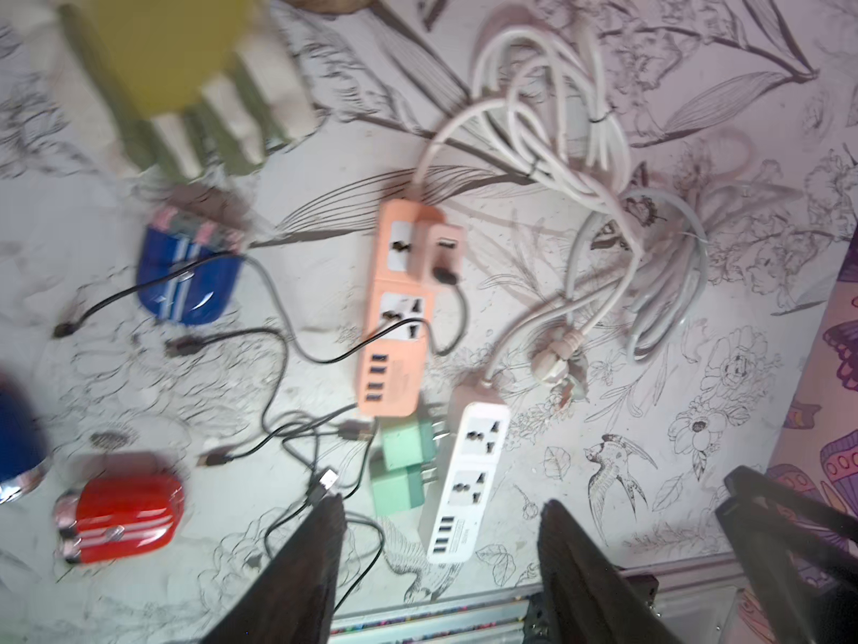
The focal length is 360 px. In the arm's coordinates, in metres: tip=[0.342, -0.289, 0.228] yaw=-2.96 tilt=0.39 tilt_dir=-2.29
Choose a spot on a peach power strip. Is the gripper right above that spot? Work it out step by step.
Peach power strip: pixel (392, 358)
Going straight down, the gripper lands at: (364, 328)
Error right in the image ≈ 0.020 m
Error up in the image ≈ -0.024 m
Image right, in the arm's axes = (cos(yaw), sin(yaw)) = (cos(-2.96), sin(-2.96)) = (-0.984, -0.181)
Image up, in the arm's axes = (-sin(yaw), cos(yaw)) = (0.181, -0.984)
Move = error right × image right + error up × image up = 0.020 × (-0.984, -0.181) + (-0.024) × (0.181, -0.984) = (-0.024, 0.020) m
Target = tip + move = (0.342, -0.289) + (-0.024, 0.020) = (0.318, -0.269) m
Length of the move = √((-0.024)² + 0.020²) = 0.031 m
Lined up (within 0.02 m)? 0.031 ≥ 0.02, so no
